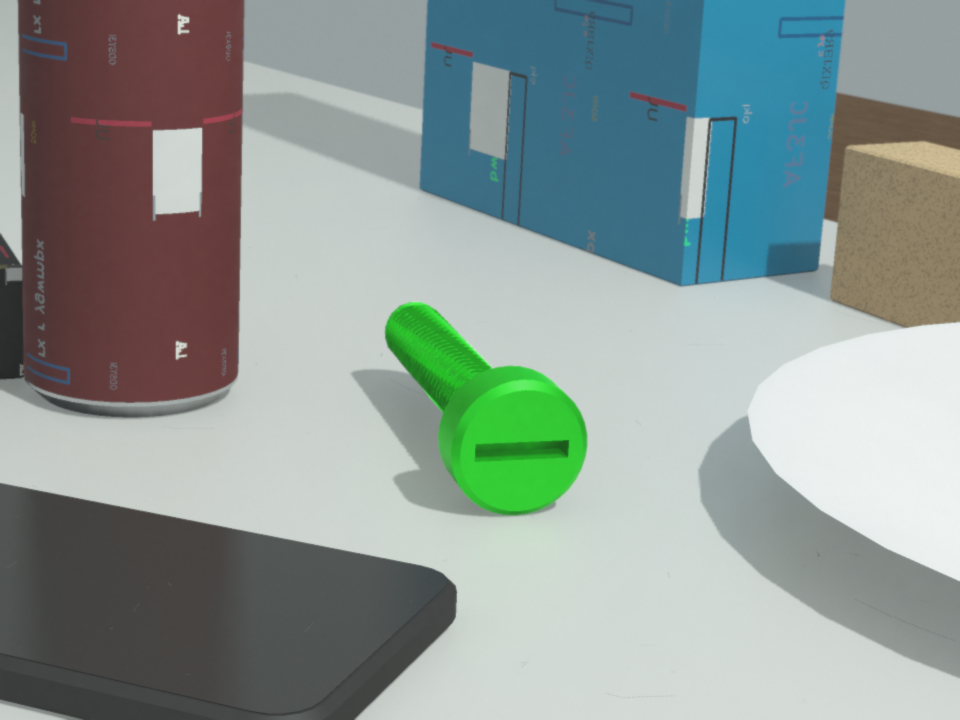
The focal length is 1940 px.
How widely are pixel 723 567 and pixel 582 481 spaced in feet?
0.18

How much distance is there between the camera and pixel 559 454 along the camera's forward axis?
1.366 ft

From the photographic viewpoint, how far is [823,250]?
687 mm

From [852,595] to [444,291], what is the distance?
9.62 inches

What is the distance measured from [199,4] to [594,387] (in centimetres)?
14.6

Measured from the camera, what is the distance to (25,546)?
1.197ft

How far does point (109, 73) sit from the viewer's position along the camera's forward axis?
1.445 ft

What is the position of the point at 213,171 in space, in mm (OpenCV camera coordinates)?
(-63, -45, 458)

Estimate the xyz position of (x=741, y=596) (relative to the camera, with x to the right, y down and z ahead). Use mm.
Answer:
(51, 46, 380)

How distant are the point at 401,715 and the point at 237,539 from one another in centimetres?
6.5

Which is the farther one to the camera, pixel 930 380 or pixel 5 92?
pixel 5 92

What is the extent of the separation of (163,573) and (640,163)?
1.038 feet

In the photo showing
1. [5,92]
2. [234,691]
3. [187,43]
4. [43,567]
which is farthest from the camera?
[5,92]

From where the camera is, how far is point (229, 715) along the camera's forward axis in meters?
0.30

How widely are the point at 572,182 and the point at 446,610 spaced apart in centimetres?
33.4

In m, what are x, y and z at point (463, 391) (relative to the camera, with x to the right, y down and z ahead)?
(-0.004, 0.007, 0.414)

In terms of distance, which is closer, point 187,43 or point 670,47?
point 187,43

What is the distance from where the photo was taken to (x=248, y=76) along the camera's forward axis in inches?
40.45

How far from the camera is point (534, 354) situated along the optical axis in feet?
1.77

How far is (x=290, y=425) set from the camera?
1.536ft

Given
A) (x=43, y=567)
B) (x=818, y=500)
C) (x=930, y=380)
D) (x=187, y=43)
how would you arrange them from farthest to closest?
(x=930, y=380) > (x=187, y=43) > (x=818, y=500) > (x=43, y=567)

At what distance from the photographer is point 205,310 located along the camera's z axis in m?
0.47
